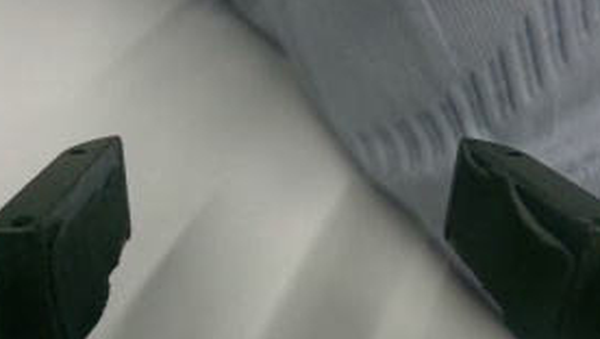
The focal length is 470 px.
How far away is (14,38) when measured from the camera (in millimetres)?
144

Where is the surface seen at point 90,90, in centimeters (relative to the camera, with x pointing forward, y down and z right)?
(14.0, -2.4, -6.4)

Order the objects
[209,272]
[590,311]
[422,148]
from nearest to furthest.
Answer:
[590,311], [209,272], [422,148]

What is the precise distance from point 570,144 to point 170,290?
0.126 metres

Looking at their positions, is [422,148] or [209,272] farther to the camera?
[422,148]

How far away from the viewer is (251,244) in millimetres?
126

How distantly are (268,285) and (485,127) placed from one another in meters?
0.085

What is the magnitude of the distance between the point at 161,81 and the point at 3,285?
0.093 meters

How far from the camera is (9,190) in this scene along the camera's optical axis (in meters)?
0.116

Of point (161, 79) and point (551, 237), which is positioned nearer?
point (551, 237)

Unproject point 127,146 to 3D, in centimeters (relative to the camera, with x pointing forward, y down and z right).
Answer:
(13.2, -0.7, -5.0)

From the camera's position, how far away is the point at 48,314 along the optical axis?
6.9cm

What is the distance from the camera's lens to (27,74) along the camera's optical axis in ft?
0.451

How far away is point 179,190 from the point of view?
5.08 inches

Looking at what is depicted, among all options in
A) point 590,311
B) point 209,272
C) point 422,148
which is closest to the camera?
point 590,311

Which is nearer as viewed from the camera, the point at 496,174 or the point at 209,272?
the point at 496,174

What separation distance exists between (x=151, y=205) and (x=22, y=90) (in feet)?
0.179

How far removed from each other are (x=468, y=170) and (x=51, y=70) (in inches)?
4.82

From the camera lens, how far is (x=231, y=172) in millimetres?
136

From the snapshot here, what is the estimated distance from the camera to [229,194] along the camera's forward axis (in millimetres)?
132

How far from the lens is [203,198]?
5.09 inches

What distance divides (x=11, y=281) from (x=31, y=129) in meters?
0.074

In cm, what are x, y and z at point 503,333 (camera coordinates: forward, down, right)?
(12.9, 4.4, 5.4)
